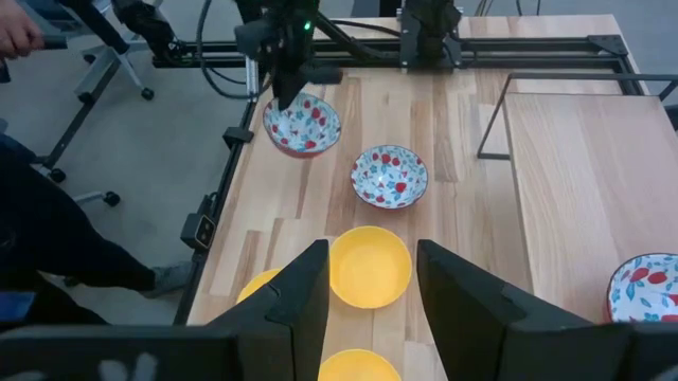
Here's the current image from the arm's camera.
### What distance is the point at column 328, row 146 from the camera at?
Looks like 546 millimeters.

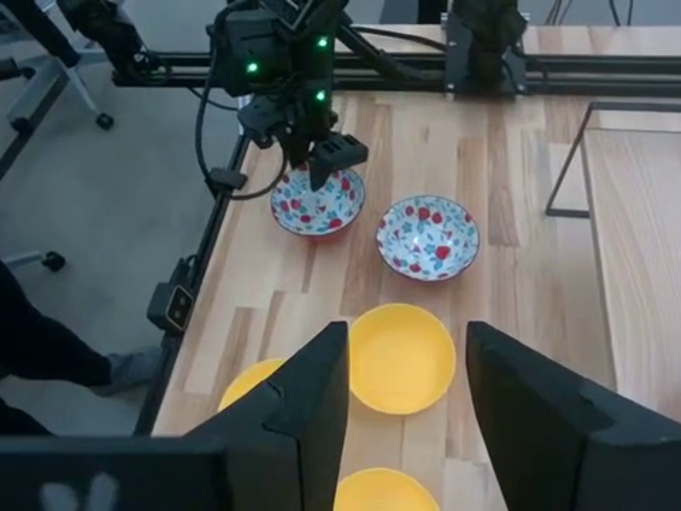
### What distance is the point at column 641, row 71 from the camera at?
Looks like 705 millimeters.

